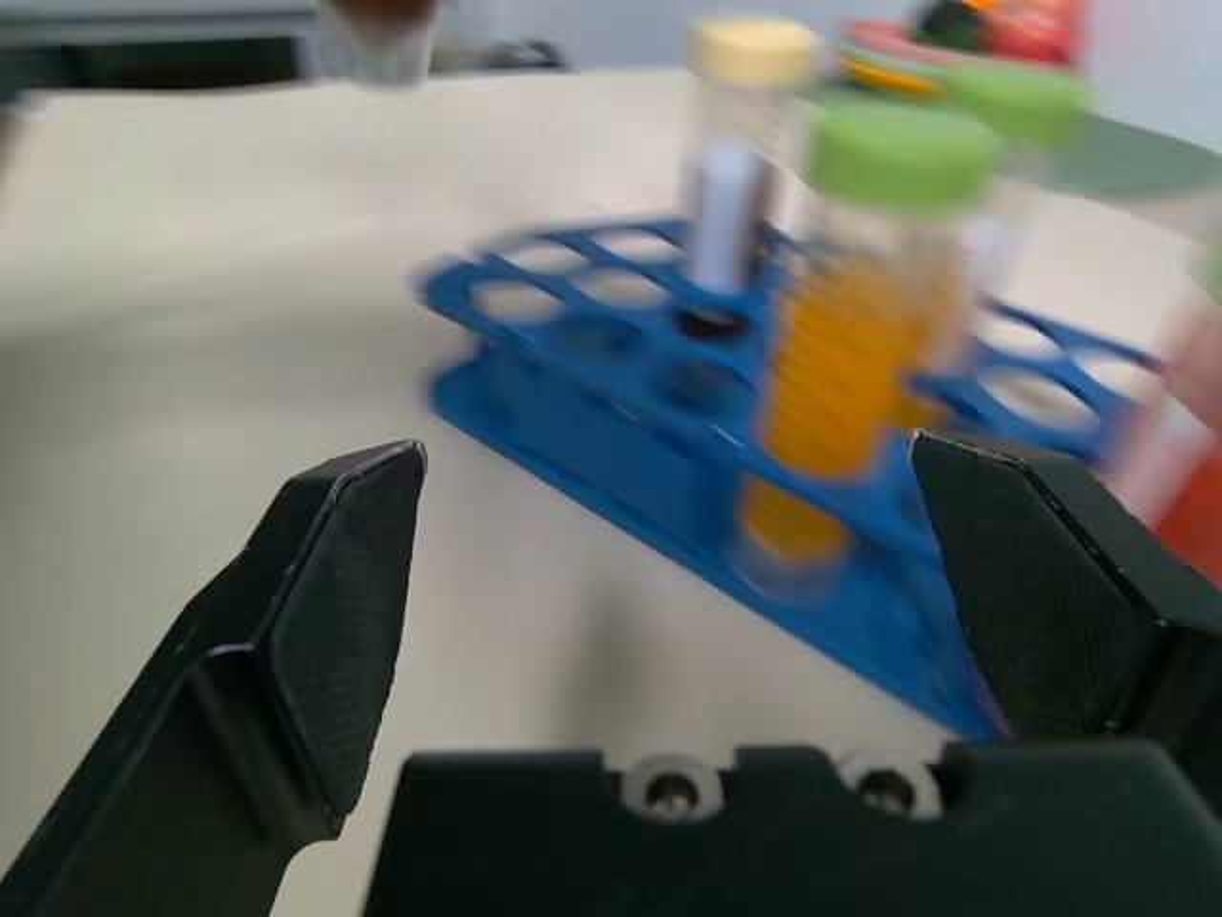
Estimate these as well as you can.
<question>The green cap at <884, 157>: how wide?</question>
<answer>The span of the green cap at <884, 157> from edge to edge is 3.1 cm.</answer>
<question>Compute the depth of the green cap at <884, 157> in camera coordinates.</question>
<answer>Relative to the camera, the green cap at <884, 157> sits at a depth of 12.7 cm.</answer>
